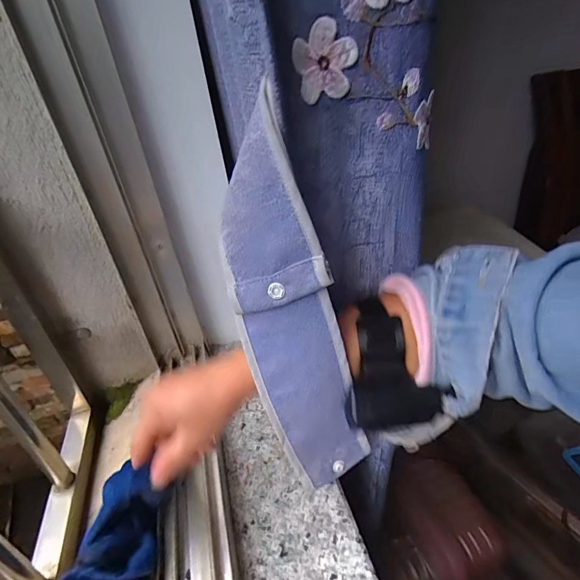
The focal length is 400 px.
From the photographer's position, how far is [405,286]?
1.084ft

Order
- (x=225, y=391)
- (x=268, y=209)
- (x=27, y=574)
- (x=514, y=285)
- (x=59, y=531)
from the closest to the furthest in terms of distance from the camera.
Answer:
(x=268, y=209)
(x=514, y=285)
(x=225, y=391)
(x=27, y=574)
(x=59, y=531)

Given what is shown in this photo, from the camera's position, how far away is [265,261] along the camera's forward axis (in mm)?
269

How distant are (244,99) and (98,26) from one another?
0.170m

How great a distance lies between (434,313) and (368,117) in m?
0.149

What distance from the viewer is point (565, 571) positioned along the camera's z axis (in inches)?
31.67

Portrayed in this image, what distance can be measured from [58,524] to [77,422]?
0.485ft

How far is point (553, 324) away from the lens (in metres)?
0.258

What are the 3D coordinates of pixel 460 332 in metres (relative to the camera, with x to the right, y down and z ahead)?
(0.123, 0.031, 0.287)

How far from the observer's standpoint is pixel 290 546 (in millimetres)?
358

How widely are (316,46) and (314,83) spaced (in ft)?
0.064

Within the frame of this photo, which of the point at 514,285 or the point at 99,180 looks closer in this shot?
the point at 514,285

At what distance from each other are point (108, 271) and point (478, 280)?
16.56 inches

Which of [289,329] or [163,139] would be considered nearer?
[289,329]

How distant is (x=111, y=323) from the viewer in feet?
1.768

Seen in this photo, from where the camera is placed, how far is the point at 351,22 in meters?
0.236

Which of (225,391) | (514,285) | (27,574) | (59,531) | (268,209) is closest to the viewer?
(268,209)

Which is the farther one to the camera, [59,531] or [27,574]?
[59,531]

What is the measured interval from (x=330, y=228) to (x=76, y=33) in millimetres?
296

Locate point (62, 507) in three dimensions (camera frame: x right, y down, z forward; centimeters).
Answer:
(-25.6, 24.5, 44.9)

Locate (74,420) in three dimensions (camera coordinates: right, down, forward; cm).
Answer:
(-30.0, 18.2, 55.6)

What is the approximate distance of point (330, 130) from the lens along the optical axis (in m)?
0.272

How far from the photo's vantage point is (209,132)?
1.467ft
